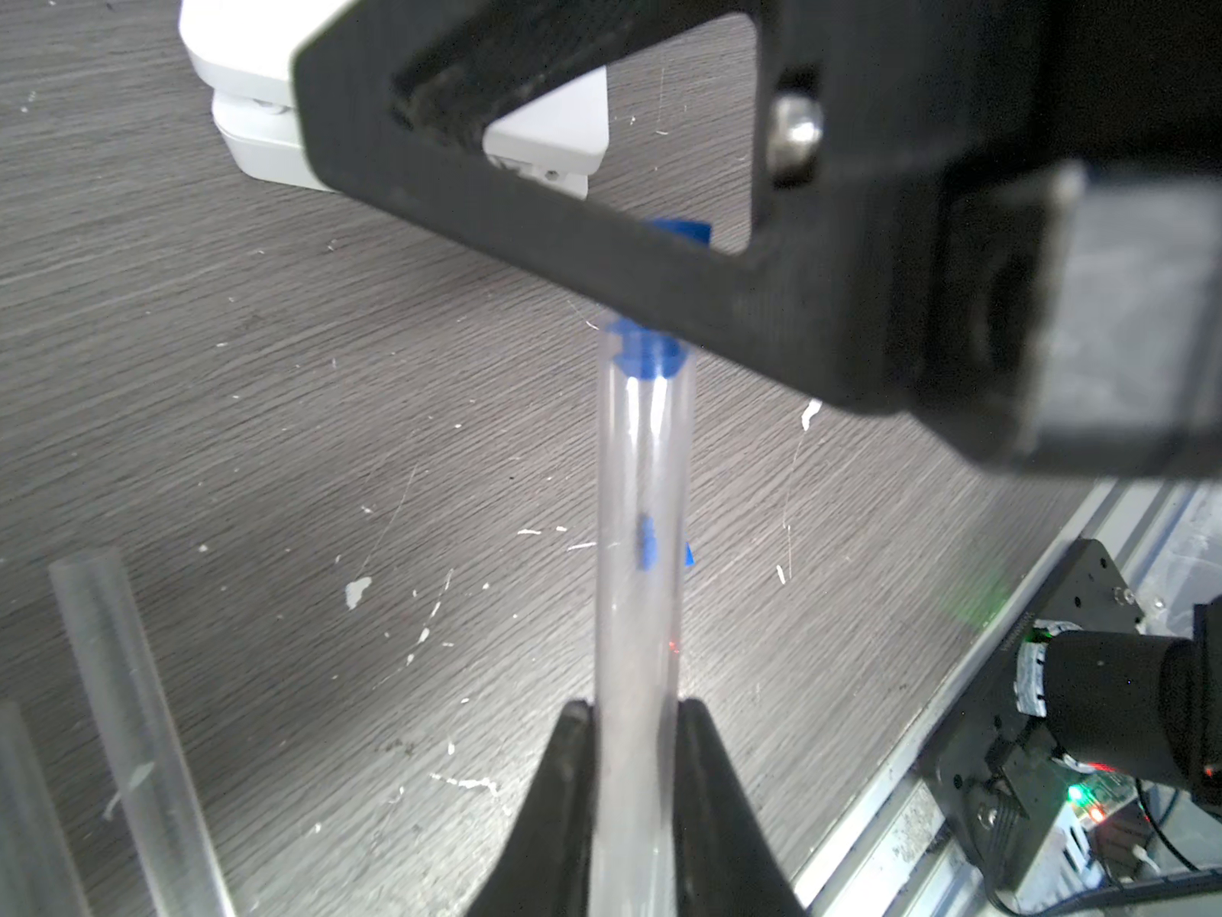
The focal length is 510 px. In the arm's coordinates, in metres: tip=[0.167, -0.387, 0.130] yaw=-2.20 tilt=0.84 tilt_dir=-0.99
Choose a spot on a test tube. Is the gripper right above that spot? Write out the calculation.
Test tube: at (88, 578)
Spot straight below the gripper: (617, 735)
Gap right in the image ≈ -0.131 m
Gap up in the image ≈ 0.031 m
Image right, in the arm's axes = (cos(yaw), sin(yaw)) = (cos(-2.20), sin(-2.20)) = (-0.589, -0.808)
Image up, in the arm's axes = (-sin(yaw), cos(yaw)) = (0.808, -0.589)
Move = gap right * image right + gap up * image up = -0.131 * (-0.589, -0.808) + 0.031 * (0.808, -0.589) = (0.102, 0.088) m
Target = tip + move = (0.167, -0.387) + (0.102, 0.088) = (0.269, -0.299) m
Length of the move = sqrt(0.102^2 + 0.088^2) = 0.135 m
Lined up (within 0.02 m)? 0.135 >= 0.02, so no
